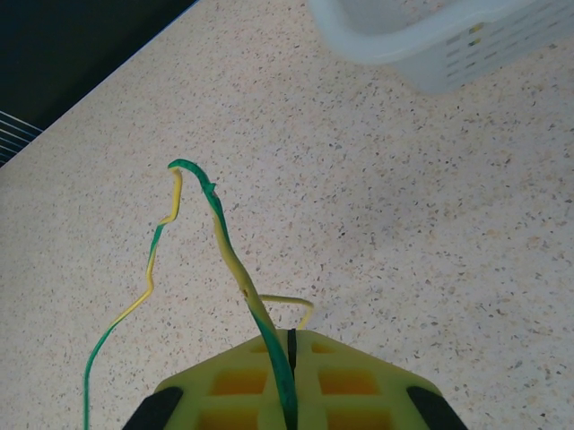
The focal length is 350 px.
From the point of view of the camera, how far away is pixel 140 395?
30.5 cm

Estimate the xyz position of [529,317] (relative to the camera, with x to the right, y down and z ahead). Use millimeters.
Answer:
(129, 53, 185)

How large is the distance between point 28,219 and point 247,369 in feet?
1.79

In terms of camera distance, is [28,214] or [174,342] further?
[28,214]

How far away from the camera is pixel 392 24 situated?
26.3 centimetres

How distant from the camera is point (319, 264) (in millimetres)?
253

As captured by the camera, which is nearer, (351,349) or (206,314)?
(351,349)

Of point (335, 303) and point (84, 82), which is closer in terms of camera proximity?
point (335, 303)

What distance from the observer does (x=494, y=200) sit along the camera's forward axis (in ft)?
0.68

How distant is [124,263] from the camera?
36.0cm

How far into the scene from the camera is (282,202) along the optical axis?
0.28 meters

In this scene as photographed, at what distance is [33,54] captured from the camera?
45.3cm

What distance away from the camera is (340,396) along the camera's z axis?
6.1 centimetres

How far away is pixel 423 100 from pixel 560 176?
9.7cm

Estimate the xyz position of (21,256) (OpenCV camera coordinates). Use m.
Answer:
(-0.358, 0.051, 0.467)

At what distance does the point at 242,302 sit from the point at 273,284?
31mm

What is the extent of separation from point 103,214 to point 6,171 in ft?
0.99
